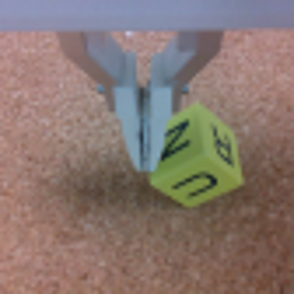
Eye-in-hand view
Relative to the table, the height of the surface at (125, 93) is 38 millimeters.
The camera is 183 millimeters above the table.
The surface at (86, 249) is 0 millimeters above the table.
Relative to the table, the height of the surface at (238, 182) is 19 millimeters.
